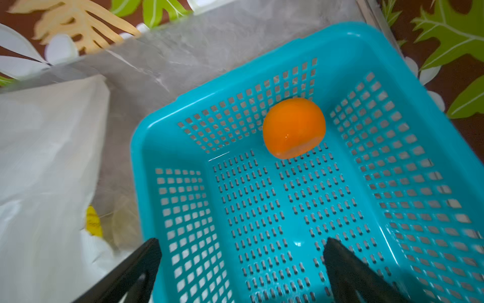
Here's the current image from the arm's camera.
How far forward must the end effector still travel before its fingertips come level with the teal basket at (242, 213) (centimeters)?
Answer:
Around 11.3 centimeters
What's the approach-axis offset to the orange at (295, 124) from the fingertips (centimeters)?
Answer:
Around 11.8 centimeters
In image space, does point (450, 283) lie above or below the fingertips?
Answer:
Below
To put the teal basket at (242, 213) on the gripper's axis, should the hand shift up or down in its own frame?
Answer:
Down
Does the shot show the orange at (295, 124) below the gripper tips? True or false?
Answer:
False
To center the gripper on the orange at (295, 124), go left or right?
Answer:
Right
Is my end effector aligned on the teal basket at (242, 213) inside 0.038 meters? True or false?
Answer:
False
